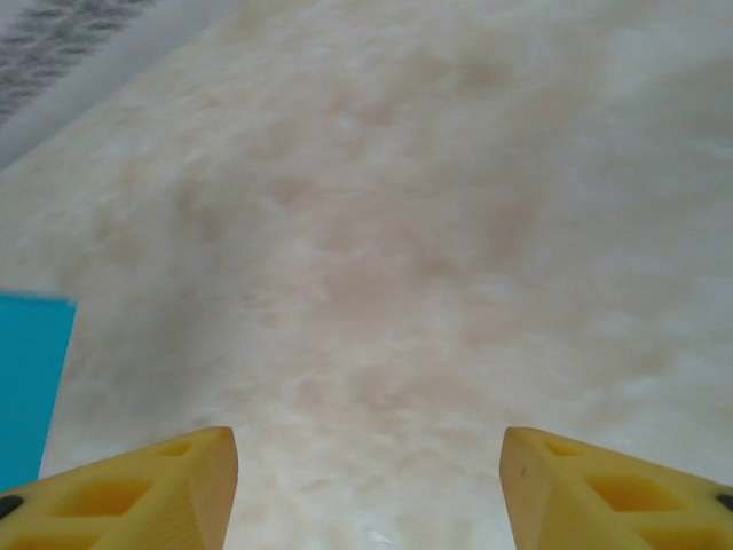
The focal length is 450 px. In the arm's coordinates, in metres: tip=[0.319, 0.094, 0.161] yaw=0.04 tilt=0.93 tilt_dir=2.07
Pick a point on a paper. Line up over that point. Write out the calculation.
Paper: at (29, 379)
Where the gripper would land: (529, 445)
Gap right in the picture ≈ -0.176 m
Gap up in the picture ≈ 0.028 m
Picture right, in the arm's axes = (cos(yaw), sin(yaw)) = (cos(0.04), sin(0.04)) = (0.999, 0.040)
Picture up, in the arm's axes = (-sin(yaw), cos(yaw)) = (-0.040, 0.999)
Move = gap right · picture right + gap up · picture up = -0.176 · (0.999, 0.040) + 0.028 · (-0.040, 0.999) = (-0.177, 0.021) m
New position = tip + move = (0.319, 0.094) + (-0.177, 0.021) = (0.142, 0.115) m
Distance to move = √((-0.177)² + 0.021²) = 0.178 m
Lined up before the move (within 0.02 m)? 0.178 ≥ 0.02, so no
